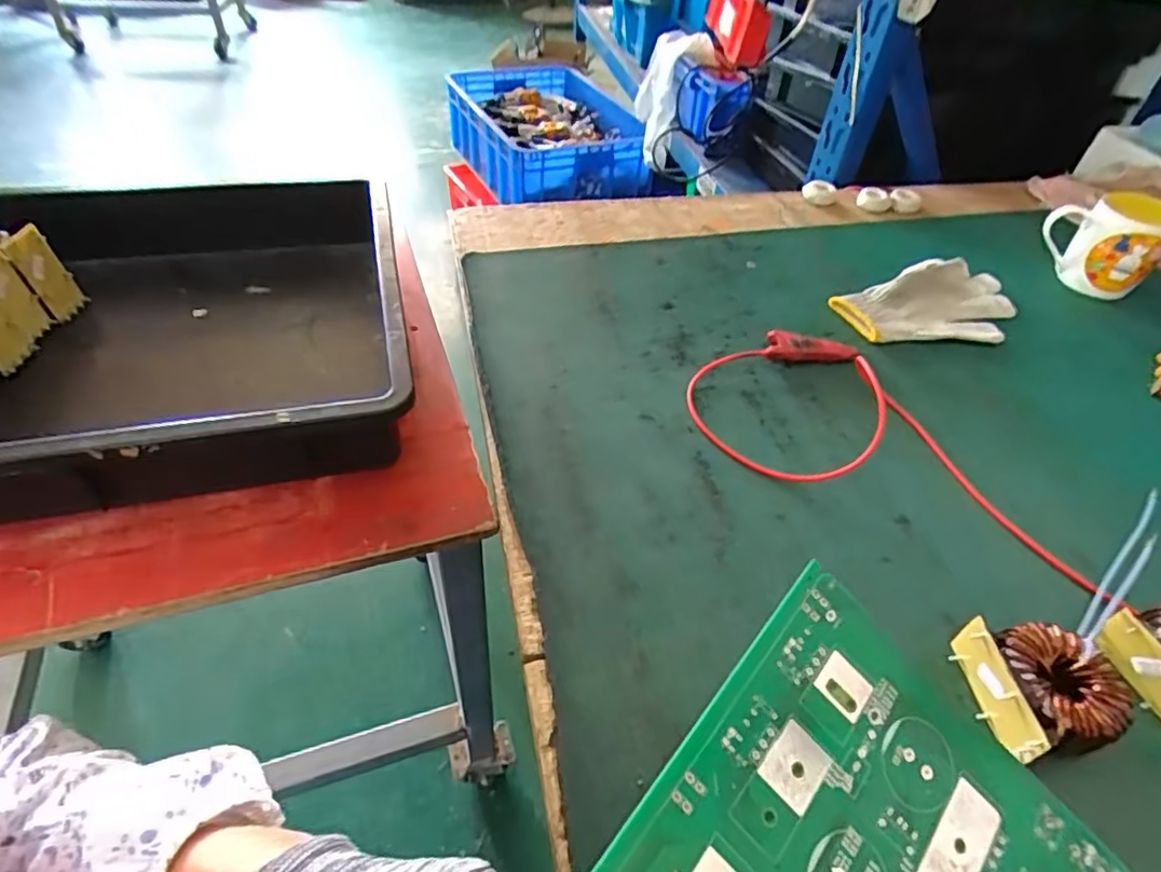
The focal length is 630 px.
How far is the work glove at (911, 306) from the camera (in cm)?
66.5
